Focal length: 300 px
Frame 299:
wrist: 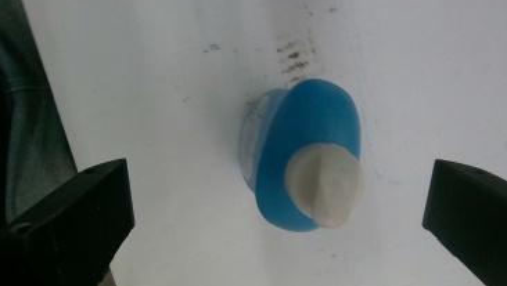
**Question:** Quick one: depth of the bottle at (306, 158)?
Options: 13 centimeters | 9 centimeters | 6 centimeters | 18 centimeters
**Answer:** 13 centimeters

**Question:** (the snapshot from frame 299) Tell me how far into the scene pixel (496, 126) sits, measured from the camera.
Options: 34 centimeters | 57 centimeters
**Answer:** 34 centimeters

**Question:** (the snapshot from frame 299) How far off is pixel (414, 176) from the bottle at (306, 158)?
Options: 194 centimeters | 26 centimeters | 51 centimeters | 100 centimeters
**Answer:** 26 centimeters

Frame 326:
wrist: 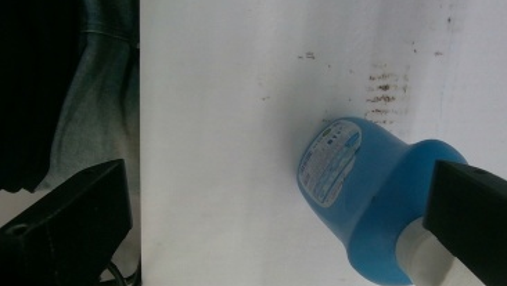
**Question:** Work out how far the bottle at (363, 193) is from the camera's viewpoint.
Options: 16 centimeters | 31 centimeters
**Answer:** 16 centimeters

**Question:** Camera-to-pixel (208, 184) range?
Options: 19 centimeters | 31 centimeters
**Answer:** 31 centimeters

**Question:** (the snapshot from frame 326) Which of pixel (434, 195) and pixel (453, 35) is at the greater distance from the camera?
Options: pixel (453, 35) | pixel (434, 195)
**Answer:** pixel (453, 35)

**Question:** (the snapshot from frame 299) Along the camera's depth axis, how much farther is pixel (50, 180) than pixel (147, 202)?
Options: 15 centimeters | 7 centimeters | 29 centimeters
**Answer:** 7 centimeters

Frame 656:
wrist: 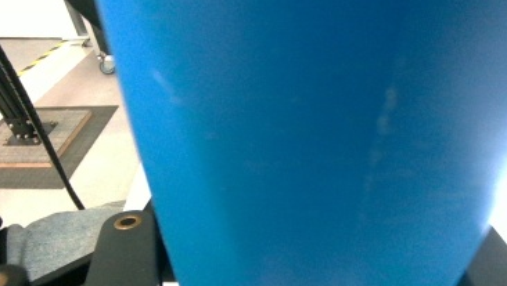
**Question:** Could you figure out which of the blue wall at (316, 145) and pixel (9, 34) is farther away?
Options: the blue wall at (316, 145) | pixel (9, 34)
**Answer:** pixel (9, 34)

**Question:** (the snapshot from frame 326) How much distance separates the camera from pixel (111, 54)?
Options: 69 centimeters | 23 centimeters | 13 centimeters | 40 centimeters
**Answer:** 40 centimeters

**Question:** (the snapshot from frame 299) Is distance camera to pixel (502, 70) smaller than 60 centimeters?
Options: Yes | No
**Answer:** Yes

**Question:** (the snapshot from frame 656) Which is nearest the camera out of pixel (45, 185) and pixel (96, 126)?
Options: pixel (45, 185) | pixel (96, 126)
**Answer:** pixel (45, 185)

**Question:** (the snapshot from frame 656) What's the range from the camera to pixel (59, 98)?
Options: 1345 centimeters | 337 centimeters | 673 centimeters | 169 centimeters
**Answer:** 169 centimeters

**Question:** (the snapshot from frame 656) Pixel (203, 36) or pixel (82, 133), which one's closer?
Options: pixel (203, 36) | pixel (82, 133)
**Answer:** pixel (203, 36)

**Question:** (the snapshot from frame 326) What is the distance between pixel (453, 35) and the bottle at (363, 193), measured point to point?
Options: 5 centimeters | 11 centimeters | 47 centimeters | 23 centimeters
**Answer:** 23 centimeters

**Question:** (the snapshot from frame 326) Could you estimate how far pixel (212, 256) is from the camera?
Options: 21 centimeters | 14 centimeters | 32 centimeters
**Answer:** 32 centimeters

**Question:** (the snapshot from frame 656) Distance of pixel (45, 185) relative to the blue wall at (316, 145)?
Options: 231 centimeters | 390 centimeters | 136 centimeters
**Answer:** 136 centimeters

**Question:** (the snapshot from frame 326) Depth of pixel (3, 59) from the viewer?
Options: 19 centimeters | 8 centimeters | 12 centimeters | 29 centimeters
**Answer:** 29 centimeters

